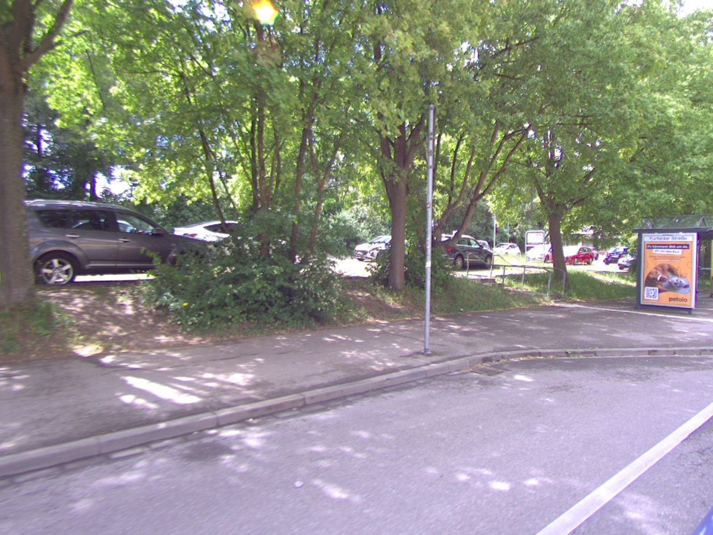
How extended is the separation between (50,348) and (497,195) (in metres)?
18.9

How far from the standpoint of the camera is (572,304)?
13949 mm

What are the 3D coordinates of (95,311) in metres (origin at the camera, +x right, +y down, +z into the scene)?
(-4.25, 0.69, 7.73)

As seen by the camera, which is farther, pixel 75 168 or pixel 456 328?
pixel 75 168

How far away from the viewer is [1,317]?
6.64m

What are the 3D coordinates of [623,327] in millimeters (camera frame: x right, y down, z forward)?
(5510, 1193, 9773)

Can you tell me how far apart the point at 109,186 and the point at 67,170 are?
2.31 metres

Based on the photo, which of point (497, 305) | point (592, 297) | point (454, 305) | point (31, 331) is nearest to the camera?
point (31, 331)

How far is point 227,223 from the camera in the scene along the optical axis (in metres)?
9.79

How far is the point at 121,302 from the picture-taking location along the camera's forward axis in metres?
8.27

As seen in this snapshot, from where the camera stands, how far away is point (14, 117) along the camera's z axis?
6882 mm

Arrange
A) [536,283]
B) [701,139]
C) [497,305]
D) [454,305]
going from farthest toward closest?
1. [536,283]
2. [701,139]
3. [497,305]
4. [454,305]

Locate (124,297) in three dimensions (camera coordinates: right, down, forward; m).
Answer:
(-4.16, 0.52, 8.48)

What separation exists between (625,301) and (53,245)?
1594cm

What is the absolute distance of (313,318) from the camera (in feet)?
29.8

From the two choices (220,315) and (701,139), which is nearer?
(220,315)

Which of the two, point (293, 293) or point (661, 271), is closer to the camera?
point (293, 293)

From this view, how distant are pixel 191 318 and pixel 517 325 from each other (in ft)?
20.8

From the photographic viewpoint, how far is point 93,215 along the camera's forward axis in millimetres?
10869

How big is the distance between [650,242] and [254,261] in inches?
447

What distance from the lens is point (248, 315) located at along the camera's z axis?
28.7ft

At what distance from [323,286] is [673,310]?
9752mm

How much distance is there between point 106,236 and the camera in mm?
9801
